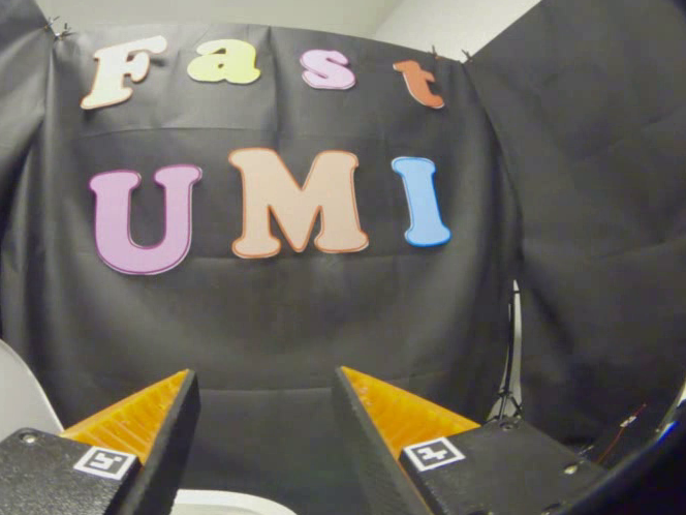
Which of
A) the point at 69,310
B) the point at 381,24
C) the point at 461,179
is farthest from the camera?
the point at 381,24

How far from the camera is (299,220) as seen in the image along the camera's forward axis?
0.759m

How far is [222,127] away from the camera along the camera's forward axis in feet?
2.479

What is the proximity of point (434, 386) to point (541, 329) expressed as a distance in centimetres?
36.7

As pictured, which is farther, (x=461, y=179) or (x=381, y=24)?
(x=381, y=24)

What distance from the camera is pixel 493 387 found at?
84.3 centimetres

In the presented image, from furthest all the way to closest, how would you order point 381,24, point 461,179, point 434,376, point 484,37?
point 381,24
point 484,37
point 461,179
point 434,376

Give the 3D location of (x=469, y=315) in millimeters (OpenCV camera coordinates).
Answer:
(343, 182, 832)

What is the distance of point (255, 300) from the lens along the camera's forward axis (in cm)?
69.4

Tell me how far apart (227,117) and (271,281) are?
50.8 cm

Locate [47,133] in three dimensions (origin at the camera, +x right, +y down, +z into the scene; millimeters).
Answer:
(-805, -381, 583)

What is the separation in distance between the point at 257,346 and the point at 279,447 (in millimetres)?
288

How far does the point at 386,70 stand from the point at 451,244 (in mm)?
714

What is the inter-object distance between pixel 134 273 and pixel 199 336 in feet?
0.706

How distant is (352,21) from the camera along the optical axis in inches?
84.65

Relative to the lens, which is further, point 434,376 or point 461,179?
point 461,179

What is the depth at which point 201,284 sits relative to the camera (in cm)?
66.5

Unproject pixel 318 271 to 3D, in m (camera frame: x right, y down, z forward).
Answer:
(-0.054, 0.036, 0.749)

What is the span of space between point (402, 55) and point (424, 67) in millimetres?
100

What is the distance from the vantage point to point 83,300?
0.570 metres

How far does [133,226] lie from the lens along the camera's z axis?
2.114ft

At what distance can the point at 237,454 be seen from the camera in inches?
23.56
